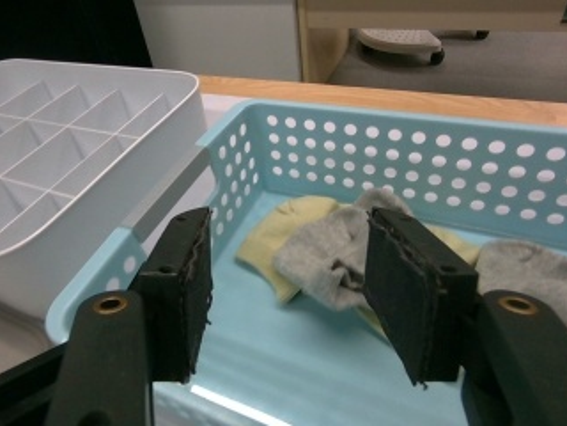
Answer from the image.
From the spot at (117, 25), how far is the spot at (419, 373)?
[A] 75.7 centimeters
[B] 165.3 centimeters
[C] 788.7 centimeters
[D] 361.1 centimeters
B

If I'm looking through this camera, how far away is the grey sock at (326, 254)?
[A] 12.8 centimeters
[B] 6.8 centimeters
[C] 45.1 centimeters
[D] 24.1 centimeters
D

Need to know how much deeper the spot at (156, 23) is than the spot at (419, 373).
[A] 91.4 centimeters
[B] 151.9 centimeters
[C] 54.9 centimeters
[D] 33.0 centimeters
B

